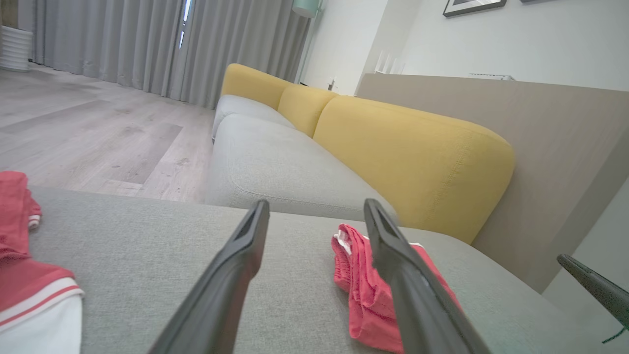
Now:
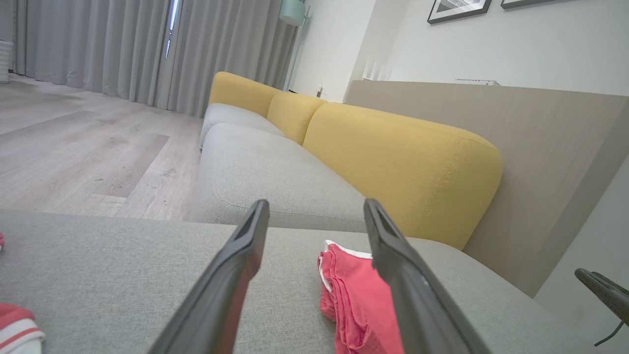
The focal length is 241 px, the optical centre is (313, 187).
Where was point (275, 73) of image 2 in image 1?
[287, 66]
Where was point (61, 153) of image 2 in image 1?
[79, 140]
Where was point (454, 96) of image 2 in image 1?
[468, 90]
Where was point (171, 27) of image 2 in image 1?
[185, 19]
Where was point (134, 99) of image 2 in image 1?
[148, 90]
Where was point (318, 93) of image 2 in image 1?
[330, 86]
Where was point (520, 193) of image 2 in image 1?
[531, 189]
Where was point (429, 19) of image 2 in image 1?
[445, 12]
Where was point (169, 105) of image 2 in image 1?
[182, 96]
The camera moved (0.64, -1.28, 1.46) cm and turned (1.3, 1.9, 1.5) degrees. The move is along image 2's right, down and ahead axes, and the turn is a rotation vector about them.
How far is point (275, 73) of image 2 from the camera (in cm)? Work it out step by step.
Match in image 1: (287, 66)
Lens distortion: small
Without the rotation = (287, 66) rotated by (-1.3, -1.9, -1.5) degrees = (276, 73)
Parallax in x = 276 - 275 = 1 px, too small to triangulate
Depth by eye ≈ 336.9 cm
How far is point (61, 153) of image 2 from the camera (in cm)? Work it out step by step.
Match in image 1: (79, 140)
Lens distortion: too large to triangulate
Depth by eye ≈ 115.2 cm
